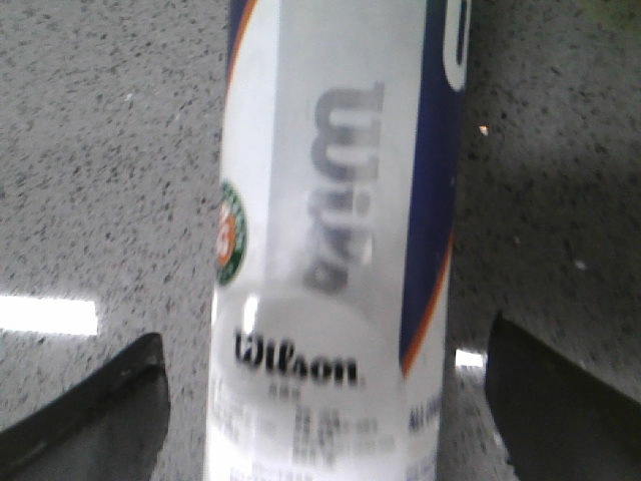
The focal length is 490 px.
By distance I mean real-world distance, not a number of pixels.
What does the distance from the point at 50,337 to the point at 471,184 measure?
0.214 meters

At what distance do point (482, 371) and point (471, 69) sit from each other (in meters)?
0.111

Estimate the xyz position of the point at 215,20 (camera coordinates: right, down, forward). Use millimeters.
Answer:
(-44, -90, 214)

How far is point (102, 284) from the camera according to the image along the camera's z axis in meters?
0.238

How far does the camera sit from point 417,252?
0.426 ft

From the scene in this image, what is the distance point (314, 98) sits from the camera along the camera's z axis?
0.404ft

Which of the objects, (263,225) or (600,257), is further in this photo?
(600,257)

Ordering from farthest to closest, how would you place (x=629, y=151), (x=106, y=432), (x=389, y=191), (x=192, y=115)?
(x=192, y=115)
(x=629, y=151)
(x=389, y=191)
(x=106, y=432)

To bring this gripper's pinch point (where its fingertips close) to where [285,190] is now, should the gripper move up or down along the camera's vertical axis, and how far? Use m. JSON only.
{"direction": "up", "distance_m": 0.042}

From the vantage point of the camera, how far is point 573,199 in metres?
0.172

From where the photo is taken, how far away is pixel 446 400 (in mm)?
188

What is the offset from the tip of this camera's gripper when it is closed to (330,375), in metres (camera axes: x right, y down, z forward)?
(0.000, 0.005, 0.010)

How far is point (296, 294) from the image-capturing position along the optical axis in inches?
4.98

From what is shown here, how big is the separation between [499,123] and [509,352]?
102mm

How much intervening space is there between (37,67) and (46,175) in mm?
54

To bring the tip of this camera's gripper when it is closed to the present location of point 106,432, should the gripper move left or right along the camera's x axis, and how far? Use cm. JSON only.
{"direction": "left", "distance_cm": 4.0}

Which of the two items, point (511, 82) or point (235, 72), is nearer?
point (235, 72)

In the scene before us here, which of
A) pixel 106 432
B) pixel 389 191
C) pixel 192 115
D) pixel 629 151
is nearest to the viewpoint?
pixel 106 432

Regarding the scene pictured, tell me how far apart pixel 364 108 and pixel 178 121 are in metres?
0.125

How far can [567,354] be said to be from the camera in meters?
0.174

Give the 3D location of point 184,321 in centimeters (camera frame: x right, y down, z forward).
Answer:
(-6.0, 4.2, 22.3)

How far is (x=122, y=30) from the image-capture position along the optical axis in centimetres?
23.0

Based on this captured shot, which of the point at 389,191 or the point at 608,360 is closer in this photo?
the point at 389,191

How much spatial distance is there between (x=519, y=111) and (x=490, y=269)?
0.057 meters

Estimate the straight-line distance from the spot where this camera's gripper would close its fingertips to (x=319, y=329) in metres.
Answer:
0.012

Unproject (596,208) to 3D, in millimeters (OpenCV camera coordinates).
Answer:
(95, -7, 169)

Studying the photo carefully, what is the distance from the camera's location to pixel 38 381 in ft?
0.828
